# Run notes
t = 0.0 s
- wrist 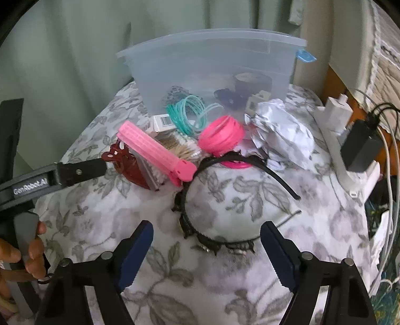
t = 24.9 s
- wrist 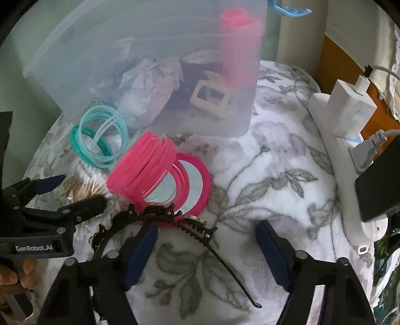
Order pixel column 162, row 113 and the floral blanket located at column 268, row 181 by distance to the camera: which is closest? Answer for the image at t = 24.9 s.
floral blanket located at column 268, row 181
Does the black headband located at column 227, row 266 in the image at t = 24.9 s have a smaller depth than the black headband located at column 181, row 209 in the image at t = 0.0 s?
Yes
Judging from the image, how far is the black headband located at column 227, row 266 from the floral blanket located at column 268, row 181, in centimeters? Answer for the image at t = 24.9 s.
7.7
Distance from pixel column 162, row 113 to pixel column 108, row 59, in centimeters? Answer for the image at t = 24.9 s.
7.7
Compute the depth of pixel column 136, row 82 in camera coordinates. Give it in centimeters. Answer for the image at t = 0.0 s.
26.2
